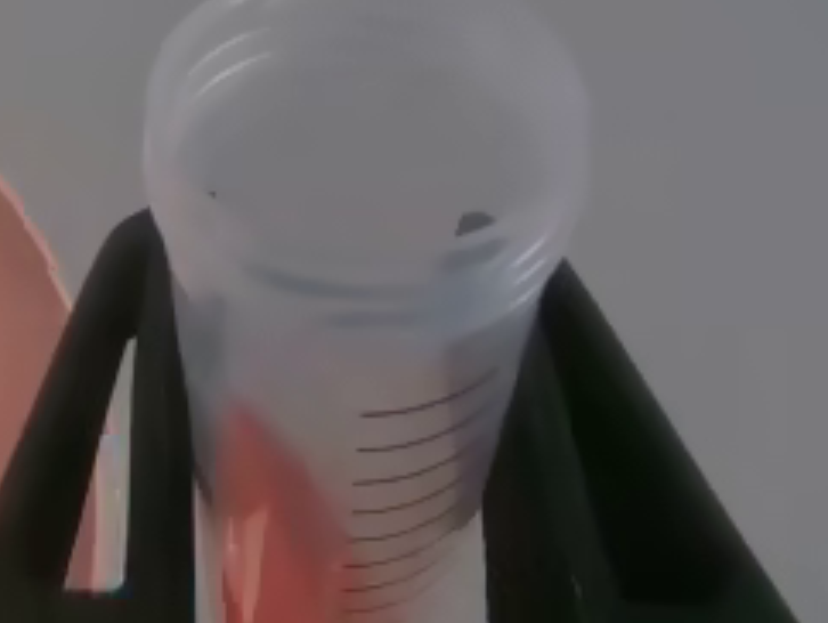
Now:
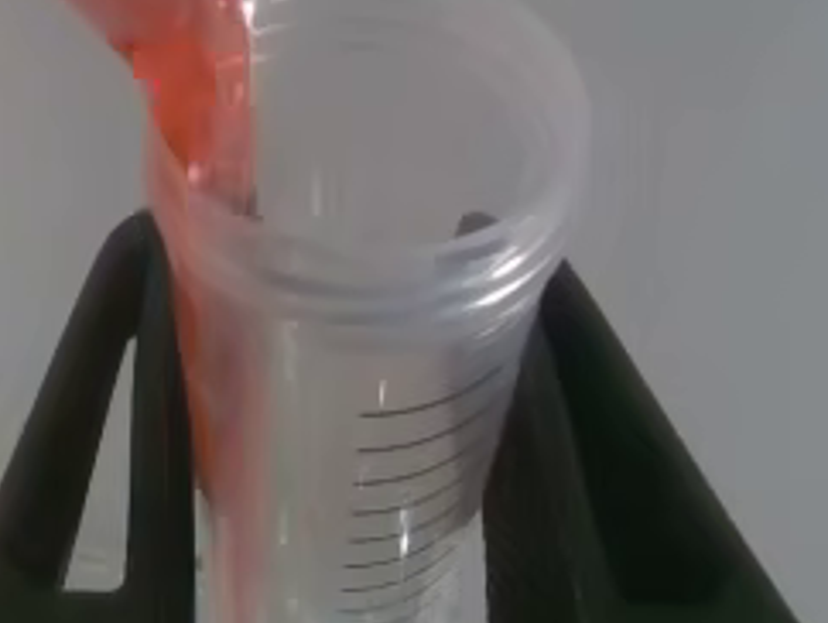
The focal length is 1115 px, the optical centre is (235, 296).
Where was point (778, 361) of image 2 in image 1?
out of view
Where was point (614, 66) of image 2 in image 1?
[739, 106]
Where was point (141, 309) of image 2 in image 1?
on the gripper
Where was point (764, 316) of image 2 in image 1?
out of view
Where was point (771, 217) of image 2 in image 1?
out of view
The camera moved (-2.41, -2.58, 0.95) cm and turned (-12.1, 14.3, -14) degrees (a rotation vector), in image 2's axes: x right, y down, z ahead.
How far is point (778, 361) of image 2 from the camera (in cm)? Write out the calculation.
Same point in image 1: out of view, so can't triangulate
Depth by eye ~ 31.8 cm
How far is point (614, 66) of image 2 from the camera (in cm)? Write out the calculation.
Same point in image 1: (739, 106)
Lens distortion: small
With the camera's turn undone = (739, 106) rotated by (12.1, -14.3, 14) degrees = (506, -28)
Parallax in x = 506 - 614 = -108 px
Pixels from centre = 506 - 235 = 271 px
Depth = (focal length * move right - pixels from centre * move ahead) / parallax = (1115 * (-2.41) - 271 * 0.95) / (-108) = (-2687.15 - 257.45) / (-108) = -2944.6 / (-108) = 27.3 cm
